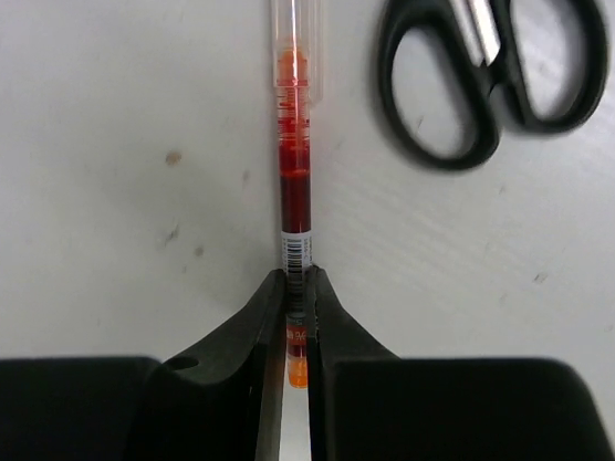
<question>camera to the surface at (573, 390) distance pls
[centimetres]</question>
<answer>About 3.3 cm.</answer>
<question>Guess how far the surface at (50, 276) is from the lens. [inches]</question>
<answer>Somewhere near 6.2 in.</answer>
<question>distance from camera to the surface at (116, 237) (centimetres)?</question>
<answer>Close to 15.2 cm.</answer>
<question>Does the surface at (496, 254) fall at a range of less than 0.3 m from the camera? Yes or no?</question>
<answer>Yes.</answer>
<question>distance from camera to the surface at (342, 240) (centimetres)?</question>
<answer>Approximately 14.7 cm.</answer>
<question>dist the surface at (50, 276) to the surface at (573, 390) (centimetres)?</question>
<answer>I get 16.9 cm.</answer>
